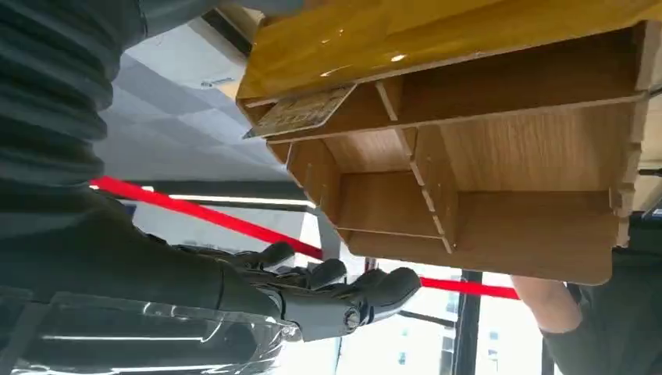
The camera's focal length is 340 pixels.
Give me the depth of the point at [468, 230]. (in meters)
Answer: 0.261 meters.
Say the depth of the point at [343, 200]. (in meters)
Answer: 0.306 meters.
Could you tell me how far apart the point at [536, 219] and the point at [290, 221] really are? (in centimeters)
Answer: 307.3 centimeters.
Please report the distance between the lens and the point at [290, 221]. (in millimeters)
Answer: 3249 millimeters.
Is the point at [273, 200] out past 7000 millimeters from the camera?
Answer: No.
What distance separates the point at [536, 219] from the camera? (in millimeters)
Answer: 238 millimeters.
